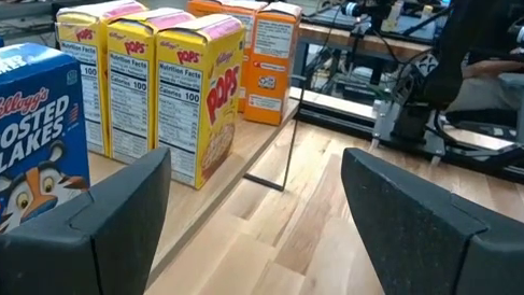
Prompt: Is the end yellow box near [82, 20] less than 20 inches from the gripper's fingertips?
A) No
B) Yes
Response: B

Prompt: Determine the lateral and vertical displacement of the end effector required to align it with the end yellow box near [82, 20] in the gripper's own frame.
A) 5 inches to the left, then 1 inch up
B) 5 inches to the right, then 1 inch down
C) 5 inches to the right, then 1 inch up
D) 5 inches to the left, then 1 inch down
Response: A

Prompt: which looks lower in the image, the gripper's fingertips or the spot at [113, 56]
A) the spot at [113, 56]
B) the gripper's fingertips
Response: B

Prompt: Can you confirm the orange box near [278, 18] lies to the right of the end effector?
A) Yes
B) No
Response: A

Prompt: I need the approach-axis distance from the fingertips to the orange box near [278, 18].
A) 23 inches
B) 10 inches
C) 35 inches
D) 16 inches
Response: B

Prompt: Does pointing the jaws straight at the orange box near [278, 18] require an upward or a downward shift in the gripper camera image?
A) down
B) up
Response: B

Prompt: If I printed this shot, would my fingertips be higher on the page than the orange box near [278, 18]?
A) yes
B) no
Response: B

